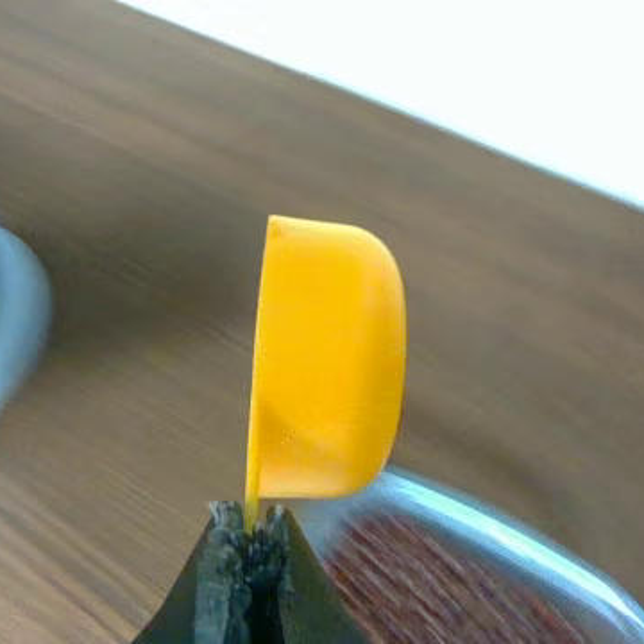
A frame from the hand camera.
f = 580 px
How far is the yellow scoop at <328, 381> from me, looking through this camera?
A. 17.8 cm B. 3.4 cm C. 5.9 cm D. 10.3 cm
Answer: D.
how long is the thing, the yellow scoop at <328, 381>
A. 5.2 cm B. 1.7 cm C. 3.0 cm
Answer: A.
